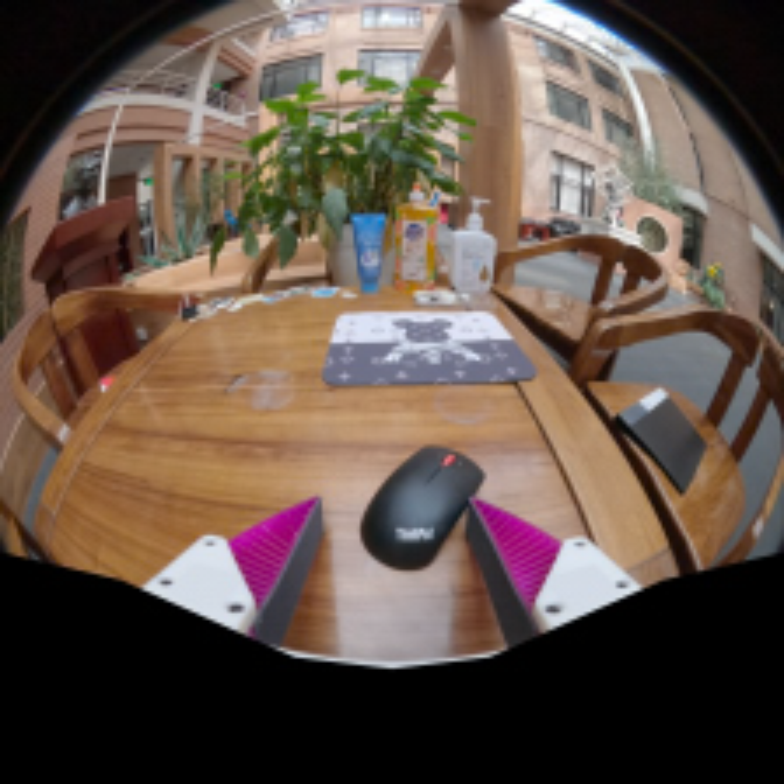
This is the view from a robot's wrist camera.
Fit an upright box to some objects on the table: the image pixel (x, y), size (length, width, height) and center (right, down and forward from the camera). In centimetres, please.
1. black computer mouse: [411, 516]; [8.6, 5.0, 3.4]; [2.0, 7.4, 18.7] cm

